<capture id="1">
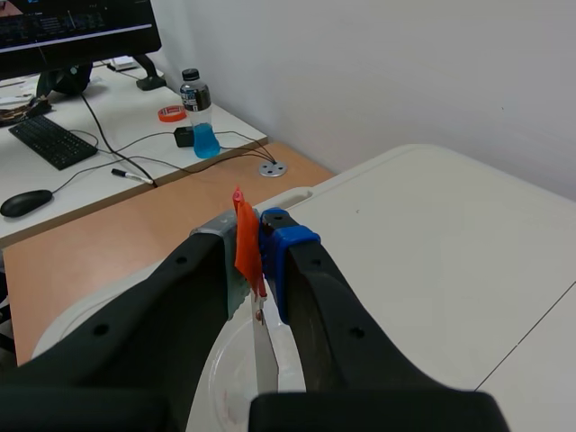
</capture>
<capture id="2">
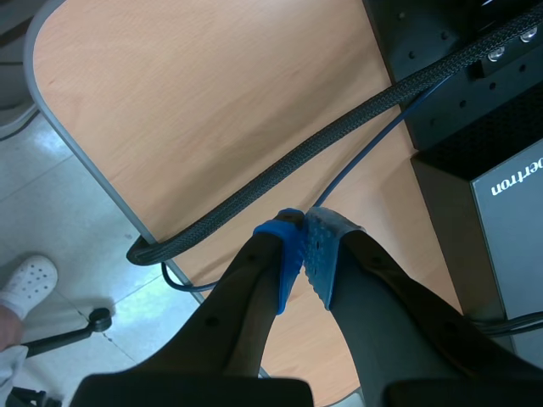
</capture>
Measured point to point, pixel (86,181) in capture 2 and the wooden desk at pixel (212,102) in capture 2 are 84.1 centimetres apart.
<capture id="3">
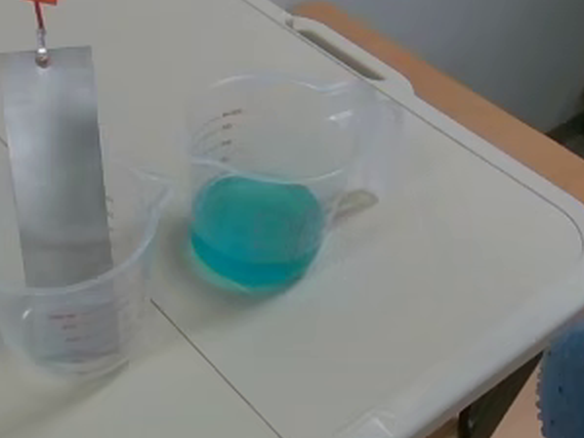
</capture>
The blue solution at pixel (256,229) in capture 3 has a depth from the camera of 41.2 centimetres.
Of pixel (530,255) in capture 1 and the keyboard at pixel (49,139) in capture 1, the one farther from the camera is the keyboard at pixel (49,139) in capture 1.
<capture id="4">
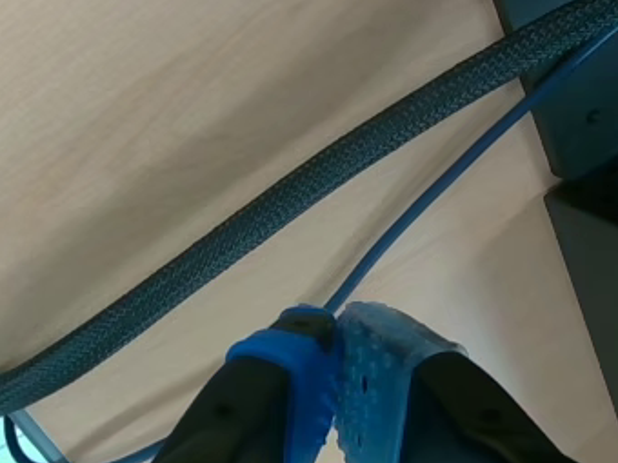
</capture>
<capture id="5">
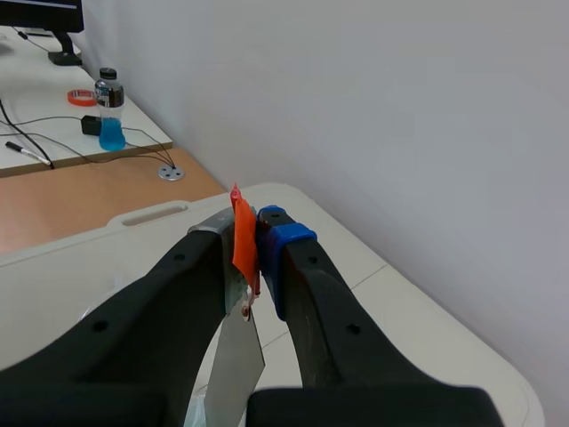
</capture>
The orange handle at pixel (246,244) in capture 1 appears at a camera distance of 11.2 centimetres.
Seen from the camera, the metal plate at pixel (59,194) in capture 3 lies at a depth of 36.4 centimetres.
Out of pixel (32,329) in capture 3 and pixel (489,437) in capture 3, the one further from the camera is pixel (489,437) in capture 3.
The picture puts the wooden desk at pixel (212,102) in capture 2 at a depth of 25.2 centimetres.
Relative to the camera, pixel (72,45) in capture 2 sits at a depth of 22.1 centimetres.
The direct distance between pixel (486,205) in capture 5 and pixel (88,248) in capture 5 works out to 56.6 centimetres.
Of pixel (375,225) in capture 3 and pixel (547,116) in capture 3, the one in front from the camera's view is pixel (375,225) in capture 3.
